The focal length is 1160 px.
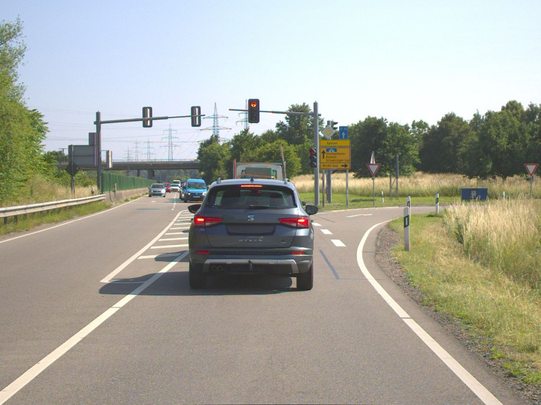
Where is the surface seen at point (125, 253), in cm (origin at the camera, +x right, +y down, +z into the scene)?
(-311, 108, 2484)

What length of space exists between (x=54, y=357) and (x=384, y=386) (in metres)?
2.96

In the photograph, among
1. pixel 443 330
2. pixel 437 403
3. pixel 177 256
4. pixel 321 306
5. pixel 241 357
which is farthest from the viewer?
pixel 177 256

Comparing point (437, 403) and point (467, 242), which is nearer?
point (437, 403)

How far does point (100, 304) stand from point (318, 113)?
177ft

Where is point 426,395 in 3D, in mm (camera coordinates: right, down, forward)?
(1142, 1402, 8477)

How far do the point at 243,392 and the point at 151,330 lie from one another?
3720 millimetres

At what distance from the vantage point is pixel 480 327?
42.0ft

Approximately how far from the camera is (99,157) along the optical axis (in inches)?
2804

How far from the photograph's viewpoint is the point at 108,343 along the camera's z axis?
10.9 m

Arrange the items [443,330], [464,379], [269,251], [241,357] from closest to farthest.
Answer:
[464,379], [241,357], [443,330], [269,251]

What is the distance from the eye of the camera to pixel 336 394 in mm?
8400

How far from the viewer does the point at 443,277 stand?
61.7 ft

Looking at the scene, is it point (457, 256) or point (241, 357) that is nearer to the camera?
point (241, 357)

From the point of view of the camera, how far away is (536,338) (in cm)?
1168

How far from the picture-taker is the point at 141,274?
19205 mm

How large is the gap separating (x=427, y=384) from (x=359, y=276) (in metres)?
10.5

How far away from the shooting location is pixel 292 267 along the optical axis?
52.3ft

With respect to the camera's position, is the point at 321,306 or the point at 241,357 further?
the point at 321,306

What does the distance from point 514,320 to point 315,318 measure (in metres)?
2.25

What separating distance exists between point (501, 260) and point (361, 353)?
13515 mm

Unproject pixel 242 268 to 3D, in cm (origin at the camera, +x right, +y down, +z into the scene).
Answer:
(-39, 90, 1599)

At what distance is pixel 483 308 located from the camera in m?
13.9
